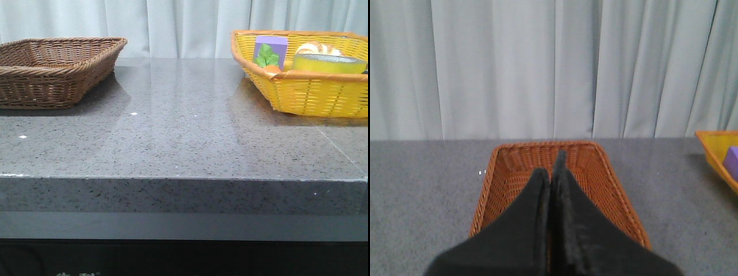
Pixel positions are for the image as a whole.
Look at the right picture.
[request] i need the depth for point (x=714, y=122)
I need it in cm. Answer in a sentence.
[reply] In this image, the depth of point (x=714, y=122) is roughly 85.9 cm.
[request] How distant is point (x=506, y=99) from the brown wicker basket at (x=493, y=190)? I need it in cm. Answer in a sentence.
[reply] From the brown wicker basket at (x=493, y=190) to point (x=506, y=99) it is 32.2 cm.
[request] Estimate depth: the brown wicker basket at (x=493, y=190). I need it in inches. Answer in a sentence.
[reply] The brown wicker basket at (x=493, y=190) is at a depth of 20.4 in.
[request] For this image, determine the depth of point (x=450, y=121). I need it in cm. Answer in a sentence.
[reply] From the lens, point (x=450, y=121) is about 79.0 cm away.
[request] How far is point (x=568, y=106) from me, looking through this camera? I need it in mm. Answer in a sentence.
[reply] Measured from the camera, point (x=568, y=106) is 791 mm away.
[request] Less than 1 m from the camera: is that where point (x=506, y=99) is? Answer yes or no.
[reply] yes
